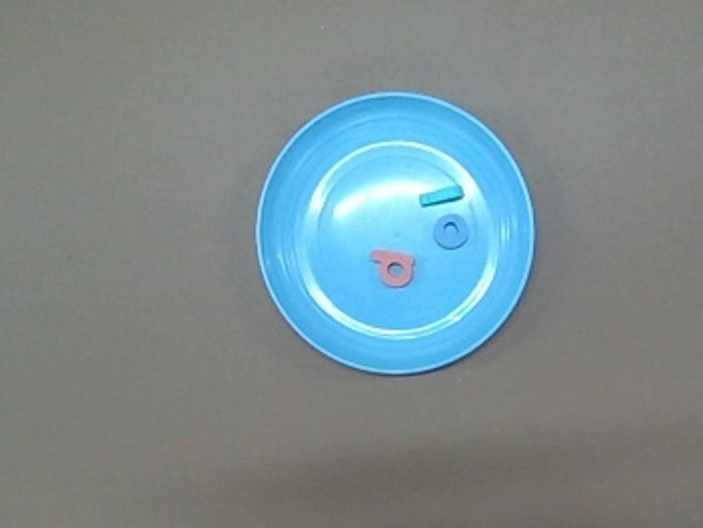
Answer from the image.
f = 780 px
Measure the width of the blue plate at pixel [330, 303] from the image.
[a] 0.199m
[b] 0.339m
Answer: a
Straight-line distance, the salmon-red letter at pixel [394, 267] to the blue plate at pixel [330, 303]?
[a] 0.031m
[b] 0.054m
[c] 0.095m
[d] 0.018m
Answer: b
